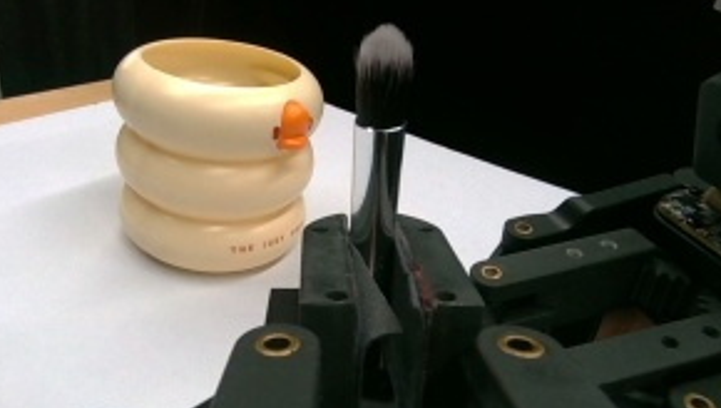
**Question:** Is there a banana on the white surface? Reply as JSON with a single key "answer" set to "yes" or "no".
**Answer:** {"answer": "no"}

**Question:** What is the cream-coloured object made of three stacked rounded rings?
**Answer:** It is a cup-like container with an open top.

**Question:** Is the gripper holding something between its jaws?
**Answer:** Yes, it is.

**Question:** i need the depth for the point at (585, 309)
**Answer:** I'd estimate 5.7 inches.

